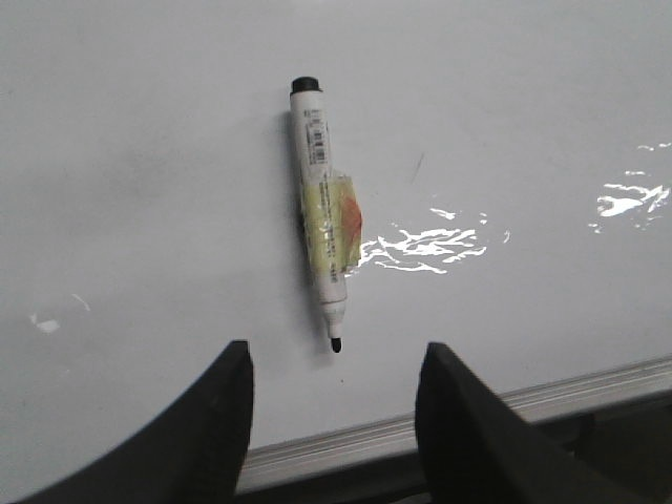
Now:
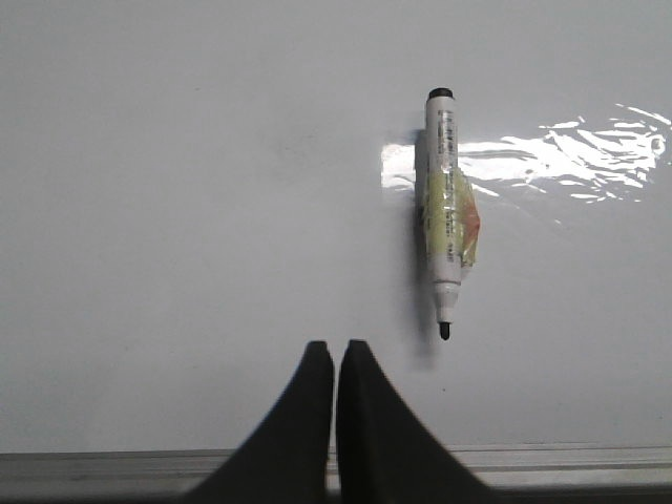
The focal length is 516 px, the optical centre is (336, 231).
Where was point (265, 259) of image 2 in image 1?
[146, 290]
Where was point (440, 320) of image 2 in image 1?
[331, 336]
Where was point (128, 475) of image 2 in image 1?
out of view
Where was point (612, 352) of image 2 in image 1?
[486, 318]
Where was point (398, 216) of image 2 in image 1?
[279, 219]
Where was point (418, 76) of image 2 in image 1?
[279, 38]
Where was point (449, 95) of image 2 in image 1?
[315, 86]
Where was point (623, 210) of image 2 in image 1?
[500, 176]
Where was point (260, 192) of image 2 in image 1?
[123, 215]
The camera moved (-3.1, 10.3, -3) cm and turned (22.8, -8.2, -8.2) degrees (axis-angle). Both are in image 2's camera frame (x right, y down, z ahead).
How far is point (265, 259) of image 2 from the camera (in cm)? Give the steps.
In image 1: (146, 290)
Lens distortion: small
Without the rotation = (146, 290) rotated by (-22.8, 8.2, 8.2) degrees = (187, 485)
Shift in y = 485 − 259 = 226 px
Pixels from centre = 485 − 231 = 254 px
Depth = (focal length × move down − pixels from centre × move ahead) ÷ shift = (516 × 10.3 − 254 × (-3)) ÷ 226 = (5314.8 − (-762)) ÷ 226 = 6076.8 ÷ 226 = 26.9 cm
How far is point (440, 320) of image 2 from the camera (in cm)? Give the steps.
In image 1: (331, 336)
Lens distortion: small
Without the rotation = (331, 336) rotated by (-22.8, 8.2, 8.2) degrees = (377, 588)
Shift in y = 588 − 320 = 268 px
Pixels from centre = 588 − 231 = 357 px
Depth = (focal length × move down − pixels from centre × move ahead) ÷ shift = (516 × 10.3 − 357 × (-3)) ÷ 268 = (5314.8 − (-1071)) ÷ 268 = 6385.8 ÷ 268 = 23.8 cm
